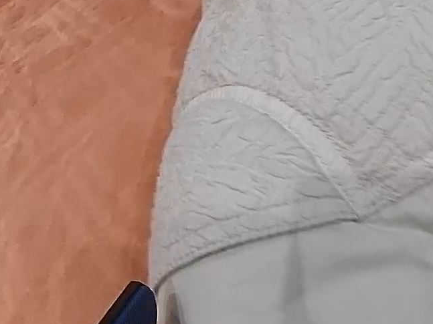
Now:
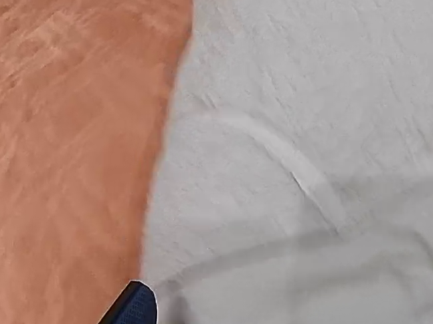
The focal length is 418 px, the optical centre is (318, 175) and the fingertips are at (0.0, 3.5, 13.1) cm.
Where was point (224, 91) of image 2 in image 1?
[238, 68]
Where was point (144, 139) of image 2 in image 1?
[153, 122]
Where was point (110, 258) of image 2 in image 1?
[116, 247]
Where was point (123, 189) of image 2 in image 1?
[131, 175]
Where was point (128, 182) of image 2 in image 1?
[136, 167]
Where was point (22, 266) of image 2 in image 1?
[25, 256]
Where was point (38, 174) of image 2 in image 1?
[43, 160]
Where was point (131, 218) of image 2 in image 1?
[139, 205]
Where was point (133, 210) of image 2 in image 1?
[141, 196]
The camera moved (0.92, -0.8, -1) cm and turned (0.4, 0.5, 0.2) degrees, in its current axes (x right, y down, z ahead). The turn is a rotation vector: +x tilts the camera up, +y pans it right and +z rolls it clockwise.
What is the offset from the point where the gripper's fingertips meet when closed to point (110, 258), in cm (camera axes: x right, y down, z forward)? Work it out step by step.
Same point in image 1: (116, 247)
Lens distortion: too large to triangulate
Depth by eye ~ 23.2 cm
Right of the camera ~ -12.9 cm
Down from the camera ~ 5.1 cm
From the fingertips = (right, down, depth) - fingertips = (-12.9, 5.1, 23.2) - (0.0, 3.5, 13.1) = (-12.9, 1.6, 10.1) cm
Is that point where the fingertips would close? no
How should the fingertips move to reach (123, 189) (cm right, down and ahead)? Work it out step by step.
Same point in image 1: (131, 175)
Lens distortion: too large to triangulate
Depth by eye ~ 26.1 cm
Right of the camera ~ -13.2 cm
Down from the camera ~ 0.9 cm
From the fingertips = (right, down, depth) - fingertips = (-13.2, 0.9, 26.1) - (0.0, 3.5, 13.1) = (-13.2, -2.6, 13.0) cm
Is that point where the fingertips would close? no
